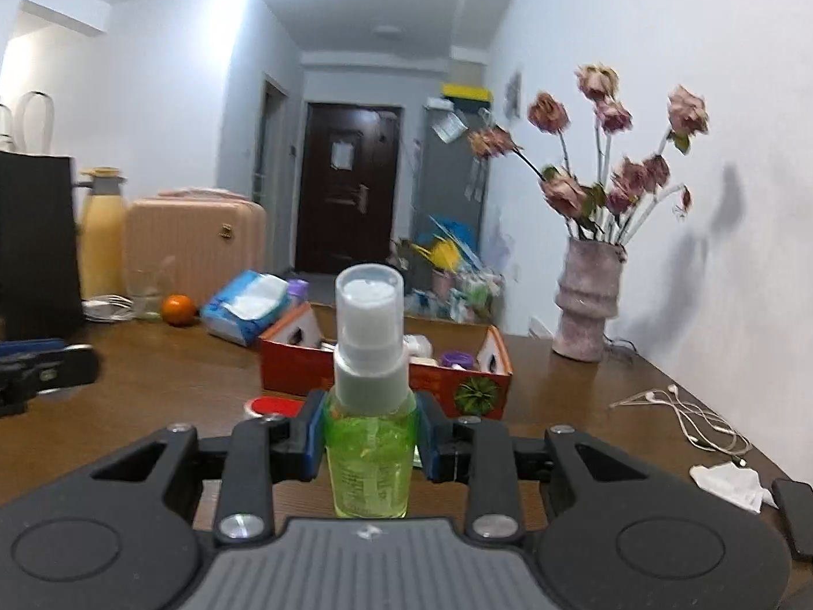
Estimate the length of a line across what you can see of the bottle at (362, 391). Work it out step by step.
True size ≈ 2.3 cm
Endpoints: (330, 391), (410, 391)
Apparent size = 410 - 330 = 80 px
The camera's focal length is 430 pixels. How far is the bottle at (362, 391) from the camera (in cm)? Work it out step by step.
Distance from the camera = focal length × true size / apparent size = 430 × 2.3 / 80 = 12.4 cm
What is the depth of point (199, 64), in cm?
270.3
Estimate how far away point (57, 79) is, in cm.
276.3
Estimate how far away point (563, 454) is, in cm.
7.8
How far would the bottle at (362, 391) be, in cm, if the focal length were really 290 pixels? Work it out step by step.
Distance from the camera = focal length × true size / apparent size = 290 × 2.3 / 80 = 8.3 cm
